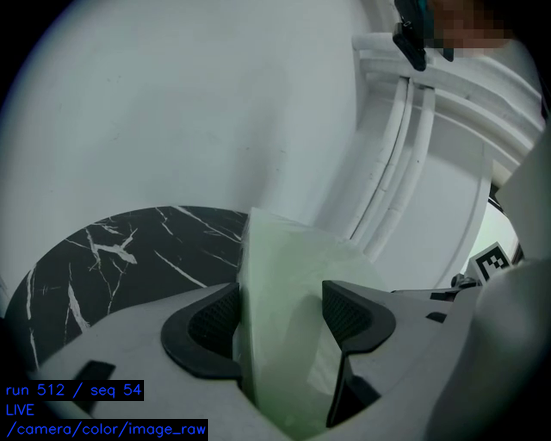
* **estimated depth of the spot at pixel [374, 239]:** 59.3 cm
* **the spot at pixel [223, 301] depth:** 6.3 cm
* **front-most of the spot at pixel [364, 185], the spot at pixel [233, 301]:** The spot at pixel [233, 301]
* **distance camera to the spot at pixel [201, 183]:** 34.6 cm
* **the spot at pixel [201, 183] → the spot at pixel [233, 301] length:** 37.1 cm
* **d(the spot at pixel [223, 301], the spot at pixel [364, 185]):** 81.9 cm
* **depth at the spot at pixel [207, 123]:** 27.4 cm
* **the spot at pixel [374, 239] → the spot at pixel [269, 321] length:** 73.4 cm
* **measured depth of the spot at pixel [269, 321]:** 7.4 cm
